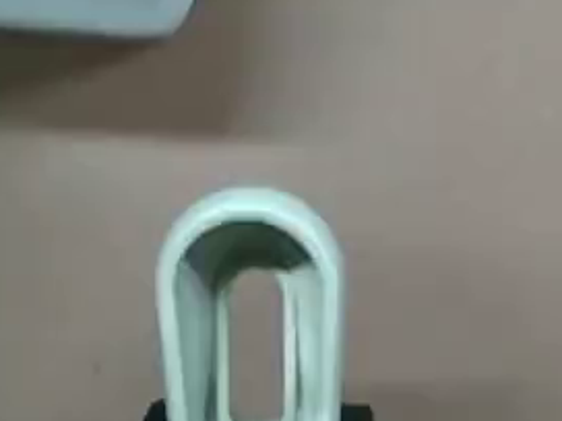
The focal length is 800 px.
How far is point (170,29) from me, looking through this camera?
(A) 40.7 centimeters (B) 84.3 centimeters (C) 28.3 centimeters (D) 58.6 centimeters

(C) 28.3 centimeters

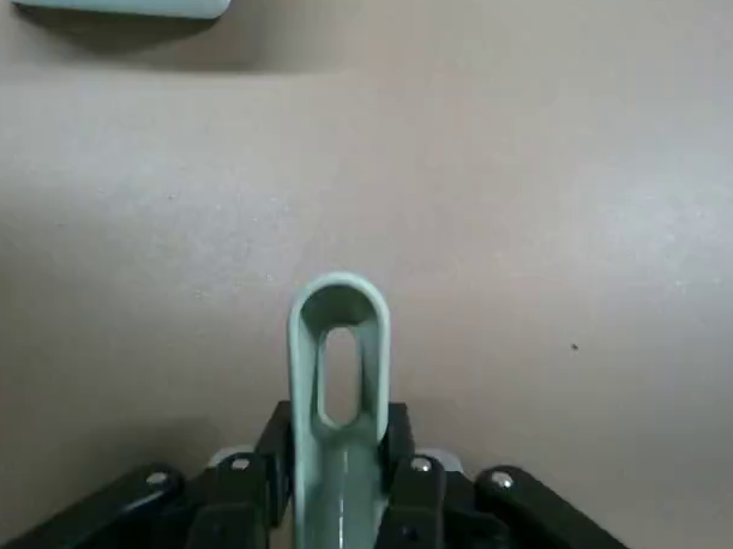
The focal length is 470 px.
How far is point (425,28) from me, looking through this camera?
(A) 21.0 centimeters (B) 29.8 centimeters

(B) 29.8 centimeters

